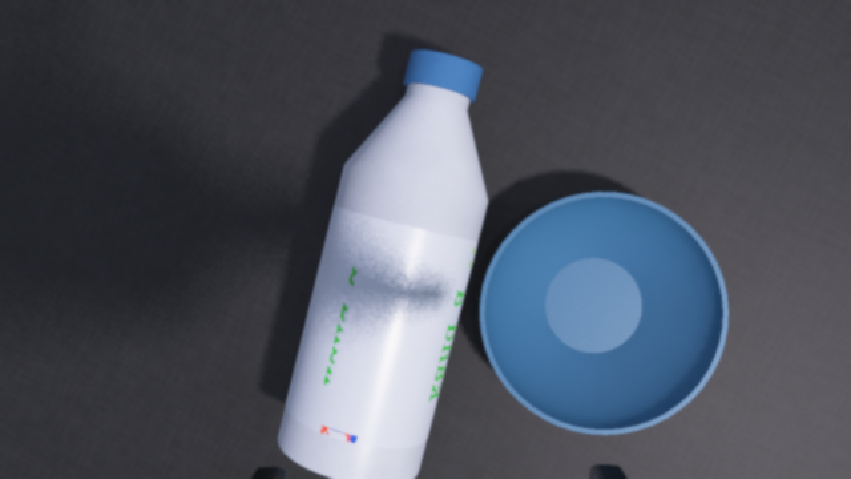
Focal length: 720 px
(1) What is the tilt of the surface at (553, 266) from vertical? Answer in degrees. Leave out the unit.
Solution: 58
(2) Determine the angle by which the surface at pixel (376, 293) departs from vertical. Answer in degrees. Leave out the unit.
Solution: 88
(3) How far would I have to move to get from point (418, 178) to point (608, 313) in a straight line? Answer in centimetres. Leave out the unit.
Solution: 11.2
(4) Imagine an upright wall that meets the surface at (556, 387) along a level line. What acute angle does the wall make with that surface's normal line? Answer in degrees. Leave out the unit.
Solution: 42
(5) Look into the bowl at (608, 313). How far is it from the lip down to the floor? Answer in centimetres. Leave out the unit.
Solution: 2.6
